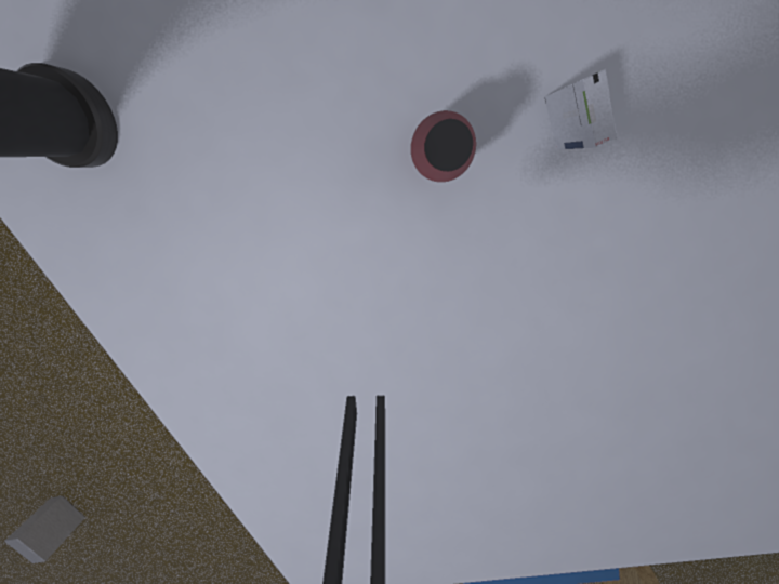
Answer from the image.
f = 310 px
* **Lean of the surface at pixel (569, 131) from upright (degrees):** 0
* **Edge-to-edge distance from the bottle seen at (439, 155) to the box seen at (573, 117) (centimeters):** 8.2
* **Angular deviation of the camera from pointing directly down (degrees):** 24
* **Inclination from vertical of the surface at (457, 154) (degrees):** 90
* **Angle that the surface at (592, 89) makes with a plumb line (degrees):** 89
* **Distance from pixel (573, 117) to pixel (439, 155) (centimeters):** 13.8
